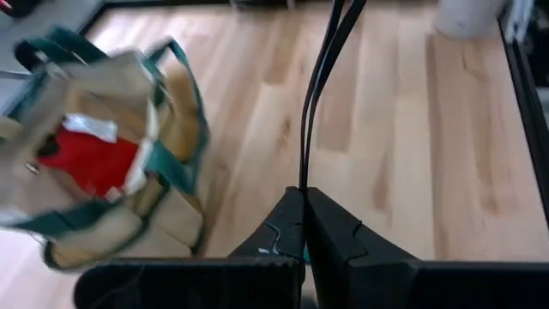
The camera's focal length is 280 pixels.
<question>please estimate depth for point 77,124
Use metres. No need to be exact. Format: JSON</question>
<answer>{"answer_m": 0.24}</answer>
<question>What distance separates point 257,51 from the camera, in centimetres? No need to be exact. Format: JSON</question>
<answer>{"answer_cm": 45}</answer>
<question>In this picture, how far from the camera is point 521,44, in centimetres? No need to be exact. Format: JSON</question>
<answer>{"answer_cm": 37}</answer>
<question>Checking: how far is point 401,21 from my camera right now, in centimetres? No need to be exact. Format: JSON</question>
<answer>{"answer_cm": 44}</answer>
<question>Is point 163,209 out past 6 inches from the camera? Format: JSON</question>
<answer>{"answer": true}</answer>
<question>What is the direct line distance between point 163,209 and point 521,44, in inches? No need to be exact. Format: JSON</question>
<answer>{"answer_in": 19}</answer>
